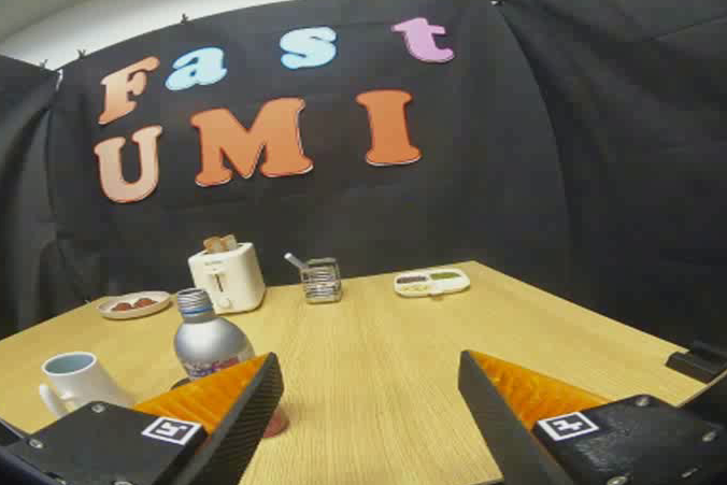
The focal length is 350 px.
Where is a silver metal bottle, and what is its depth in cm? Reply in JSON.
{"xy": [210, 339], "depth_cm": 23.1}
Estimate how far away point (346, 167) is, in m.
0.985
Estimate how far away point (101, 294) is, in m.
0.944
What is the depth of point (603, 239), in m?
0.833
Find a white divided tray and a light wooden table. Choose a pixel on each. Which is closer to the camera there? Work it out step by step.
White divided tray: at (431, 281), depth ≈ 72.8 cm
Light wooden table: at (371, 372), depth ≈ 40.0 cm
Comparison: 40.0 < 72.8
Answer: light wooden table
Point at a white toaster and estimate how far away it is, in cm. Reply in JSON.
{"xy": [229, 275], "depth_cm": 72.0}
